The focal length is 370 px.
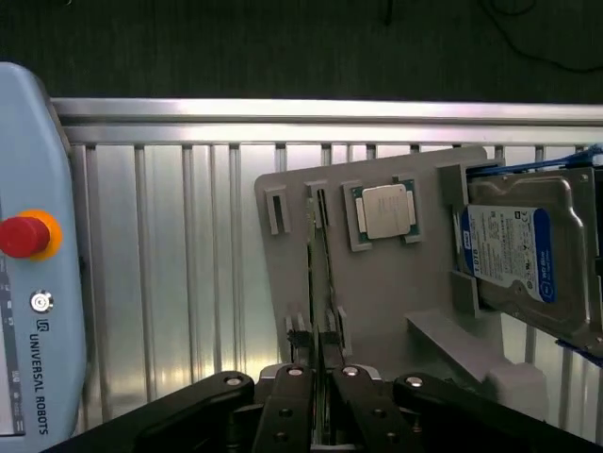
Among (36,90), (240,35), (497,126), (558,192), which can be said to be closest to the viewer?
(558,192)

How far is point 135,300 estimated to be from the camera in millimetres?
320

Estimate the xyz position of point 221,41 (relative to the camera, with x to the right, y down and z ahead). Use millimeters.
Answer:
(-236, -566, 1106)

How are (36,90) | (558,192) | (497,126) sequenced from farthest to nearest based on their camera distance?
1. (497,126)
2. (36,90)
3. (558,192)

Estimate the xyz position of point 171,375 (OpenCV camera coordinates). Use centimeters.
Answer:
(-11.5, 12.8, 32.8)

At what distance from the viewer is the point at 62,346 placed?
0.275m

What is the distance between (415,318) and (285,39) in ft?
3.427

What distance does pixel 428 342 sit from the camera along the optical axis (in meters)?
0.292

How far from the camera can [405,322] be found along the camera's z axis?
13.03 inches

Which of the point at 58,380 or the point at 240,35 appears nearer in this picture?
the point at 58,380

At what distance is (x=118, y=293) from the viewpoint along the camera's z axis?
1.045 ft

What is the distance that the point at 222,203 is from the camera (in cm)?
31.9

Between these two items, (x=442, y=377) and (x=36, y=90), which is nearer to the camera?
(x=36, y=90)

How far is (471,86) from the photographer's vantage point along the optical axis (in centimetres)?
118.9

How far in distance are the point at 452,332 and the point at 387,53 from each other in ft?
3.569

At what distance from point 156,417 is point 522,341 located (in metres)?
0.374

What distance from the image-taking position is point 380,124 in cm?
32.7

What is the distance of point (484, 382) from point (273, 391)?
16.3cm

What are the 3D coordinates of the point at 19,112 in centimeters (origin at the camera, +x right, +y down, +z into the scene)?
(-20.1, -8.4, 26.2)

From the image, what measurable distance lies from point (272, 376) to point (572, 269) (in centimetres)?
18.0

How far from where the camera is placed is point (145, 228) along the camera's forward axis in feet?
1.039

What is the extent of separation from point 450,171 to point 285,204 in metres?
0.137
